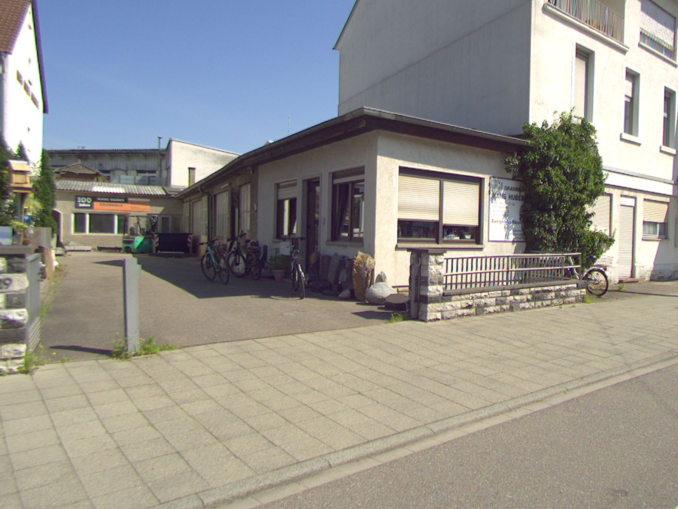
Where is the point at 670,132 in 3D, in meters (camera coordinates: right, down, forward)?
(11.86, -4.17, 17.85)

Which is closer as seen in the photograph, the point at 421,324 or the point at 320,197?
the point at 421,324

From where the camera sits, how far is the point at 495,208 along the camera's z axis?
12.2m

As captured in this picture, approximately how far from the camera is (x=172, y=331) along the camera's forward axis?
280 inches

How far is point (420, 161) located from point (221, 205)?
10.5 meters

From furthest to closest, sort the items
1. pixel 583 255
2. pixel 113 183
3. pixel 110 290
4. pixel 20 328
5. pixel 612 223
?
1. pixel 113 183
2. pixel 612 223
3. pixel 583 255
4. pixel 110 290
5. pixel 20 328

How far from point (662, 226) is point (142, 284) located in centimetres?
1688

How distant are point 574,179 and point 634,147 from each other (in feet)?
15.7

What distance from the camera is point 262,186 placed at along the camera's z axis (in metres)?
14.6

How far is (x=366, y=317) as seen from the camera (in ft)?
26.9

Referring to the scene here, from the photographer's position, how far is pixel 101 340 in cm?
665

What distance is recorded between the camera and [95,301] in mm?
9558

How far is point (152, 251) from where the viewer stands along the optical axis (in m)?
27.7

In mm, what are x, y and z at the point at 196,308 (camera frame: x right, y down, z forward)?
(-2313, 841, 8927)

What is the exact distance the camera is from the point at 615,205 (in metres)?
15.8

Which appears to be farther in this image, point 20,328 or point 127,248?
point 127,248

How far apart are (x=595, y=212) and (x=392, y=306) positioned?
32.1 feet

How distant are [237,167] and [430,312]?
388 inches

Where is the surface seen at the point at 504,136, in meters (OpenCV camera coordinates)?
(3.75, -2.57, 11.66)

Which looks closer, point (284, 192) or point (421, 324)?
point (421, 324)

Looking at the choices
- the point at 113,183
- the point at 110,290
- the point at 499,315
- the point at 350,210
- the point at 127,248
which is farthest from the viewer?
the point at 113,183

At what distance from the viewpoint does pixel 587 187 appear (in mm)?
13516

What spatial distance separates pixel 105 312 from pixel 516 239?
9.05 meters
